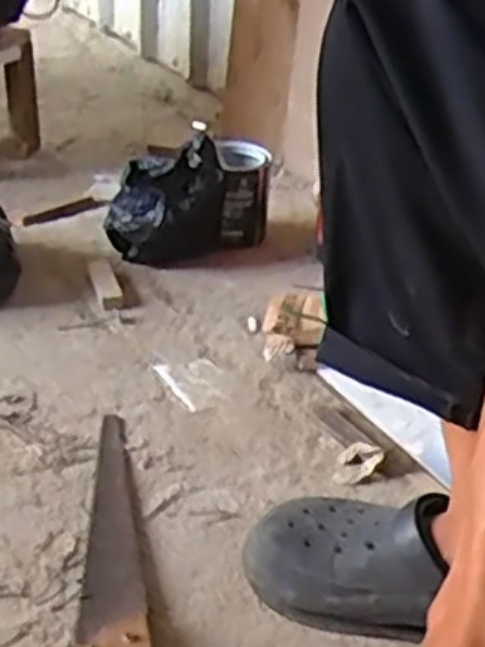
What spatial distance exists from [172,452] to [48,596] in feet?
0.703

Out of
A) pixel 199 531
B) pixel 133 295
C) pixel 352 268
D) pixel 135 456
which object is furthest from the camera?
pixel 133 295

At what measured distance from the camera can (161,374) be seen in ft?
3.381

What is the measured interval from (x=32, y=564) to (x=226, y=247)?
2.168 feet

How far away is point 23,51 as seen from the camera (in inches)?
67.33

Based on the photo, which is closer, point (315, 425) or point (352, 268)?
point (352, 268)

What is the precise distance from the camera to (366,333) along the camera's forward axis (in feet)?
2.129

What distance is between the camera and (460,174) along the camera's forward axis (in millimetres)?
512

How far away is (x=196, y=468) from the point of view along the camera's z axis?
0.889 metres

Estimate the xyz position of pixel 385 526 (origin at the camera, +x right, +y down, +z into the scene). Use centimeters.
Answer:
(11.3, 16.1, 69.9)

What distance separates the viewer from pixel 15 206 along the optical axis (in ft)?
5.194

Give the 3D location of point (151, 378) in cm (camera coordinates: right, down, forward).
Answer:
(-10.2, 6.3, 102.4)

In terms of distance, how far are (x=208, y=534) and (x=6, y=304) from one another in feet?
1.574

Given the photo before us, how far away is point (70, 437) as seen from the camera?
927 millimetres

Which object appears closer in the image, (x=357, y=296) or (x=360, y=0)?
(x=360, y=0)

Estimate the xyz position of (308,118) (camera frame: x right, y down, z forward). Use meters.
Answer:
(0.118, -0.362, 1.633)

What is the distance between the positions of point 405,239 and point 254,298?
2.012ft

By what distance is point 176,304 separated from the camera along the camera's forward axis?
1189mm

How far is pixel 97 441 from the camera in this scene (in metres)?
0.918

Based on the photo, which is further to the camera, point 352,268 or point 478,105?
point 352,268

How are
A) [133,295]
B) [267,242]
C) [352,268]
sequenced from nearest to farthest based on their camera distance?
[352,268] → [133,295] → [267,242]

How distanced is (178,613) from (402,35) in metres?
0.471
